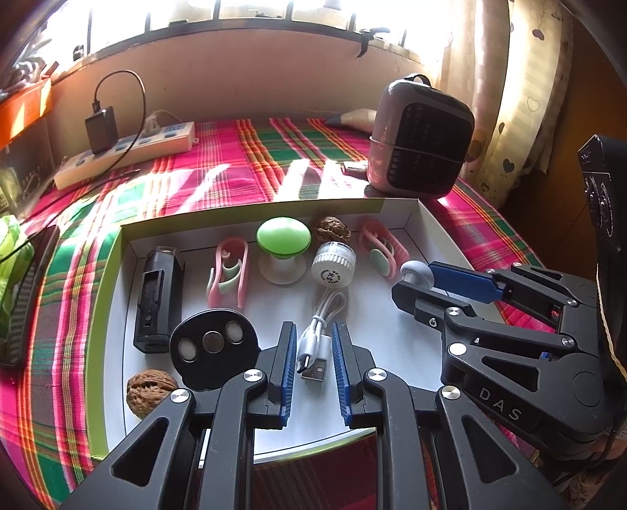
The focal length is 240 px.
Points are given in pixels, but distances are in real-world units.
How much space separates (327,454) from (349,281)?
104 millimetres

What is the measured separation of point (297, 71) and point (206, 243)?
0.424 metres

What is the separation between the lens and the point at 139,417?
0.075m

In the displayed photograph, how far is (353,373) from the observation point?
79 millimetres

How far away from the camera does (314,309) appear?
0.149 meters

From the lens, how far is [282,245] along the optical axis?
13.9cm

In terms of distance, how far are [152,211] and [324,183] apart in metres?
0.178

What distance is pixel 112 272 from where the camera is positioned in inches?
4.32

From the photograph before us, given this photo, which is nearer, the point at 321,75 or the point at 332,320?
the point at 332,320

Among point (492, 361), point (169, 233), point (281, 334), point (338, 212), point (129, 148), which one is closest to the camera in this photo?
point (492, 361)

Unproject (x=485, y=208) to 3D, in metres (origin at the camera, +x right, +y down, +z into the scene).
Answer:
(0.273, -0.092, 0.304)

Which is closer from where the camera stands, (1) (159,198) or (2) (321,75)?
(1) (159,198)

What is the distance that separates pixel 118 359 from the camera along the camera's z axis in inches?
3.81

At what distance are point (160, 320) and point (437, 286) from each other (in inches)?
6.83

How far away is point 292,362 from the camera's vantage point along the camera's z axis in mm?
92

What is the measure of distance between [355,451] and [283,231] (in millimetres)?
133

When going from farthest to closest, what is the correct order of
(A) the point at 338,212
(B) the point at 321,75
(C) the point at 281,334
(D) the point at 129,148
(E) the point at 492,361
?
(B) the point at 321,75
(D) the point at 129,148
(A) the point at 338,212
(C) the point at 281,334
(E) the point at 492,361

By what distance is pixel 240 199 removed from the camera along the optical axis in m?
0.213

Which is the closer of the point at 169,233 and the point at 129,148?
the point at 169,233

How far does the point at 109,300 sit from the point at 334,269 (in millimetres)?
139

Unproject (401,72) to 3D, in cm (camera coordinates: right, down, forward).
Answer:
(20.8, -46.1, 40.7)

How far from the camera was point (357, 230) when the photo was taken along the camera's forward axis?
0.651 ft

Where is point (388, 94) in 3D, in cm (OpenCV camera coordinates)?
(7.2, -16.4, 18.0)
